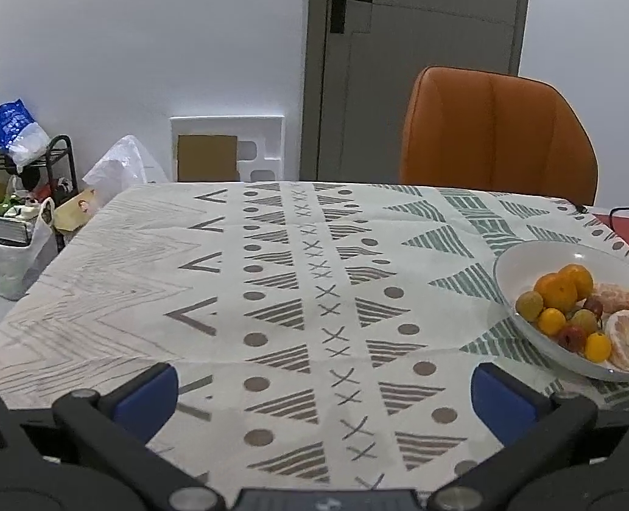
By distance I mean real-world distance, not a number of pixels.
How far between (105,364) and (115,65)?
167.6 centimetres

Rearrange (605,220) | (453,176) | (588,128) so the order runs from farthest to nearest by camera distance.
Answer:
(588,128) → (453,176) → (605,220)

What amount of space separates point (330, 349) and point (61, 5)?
1.871 m

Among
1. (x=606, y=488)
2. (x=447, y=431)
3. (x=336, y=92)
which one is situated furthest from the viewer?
(x=336, y=92)

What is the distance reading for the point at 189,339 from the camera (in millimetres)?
342

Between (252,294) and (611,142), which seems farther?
(611,142)

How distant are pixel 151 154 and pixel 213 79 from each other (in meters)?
0.412

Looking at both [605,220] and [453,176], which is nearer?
[605,220]

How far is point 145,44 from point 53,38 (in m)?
0.427

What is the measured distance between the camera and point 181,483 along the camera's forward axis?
0.205 ft

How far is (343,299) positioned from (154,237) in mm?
230

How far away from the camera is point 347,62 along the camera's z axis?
1662 millimetres

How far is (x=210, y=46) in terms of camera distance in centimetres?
160.2

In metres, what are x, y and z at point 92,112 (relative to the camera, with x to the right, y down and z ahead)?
(-0.936, -0.604, 1.679)

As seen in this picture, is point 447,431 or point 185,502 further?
point 447,431

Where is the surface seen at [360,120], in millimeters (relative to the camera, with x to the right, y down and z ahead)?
(183, -551, 1780)

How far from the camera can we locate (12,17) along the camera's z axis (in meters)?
1.418

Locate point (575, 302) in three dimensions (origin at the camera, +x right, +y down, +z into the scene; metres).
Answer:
(0.238, 0.042, 0.364)

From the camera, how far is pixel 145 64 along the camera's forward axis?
1.609 m

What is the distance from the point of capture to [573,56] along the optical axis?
129.0 centimetres

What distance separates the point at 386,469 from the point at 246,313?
17.5cm

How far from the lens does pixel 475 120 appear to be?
0.857 meters

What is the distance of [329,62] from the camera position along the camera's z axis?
1659 millimetres
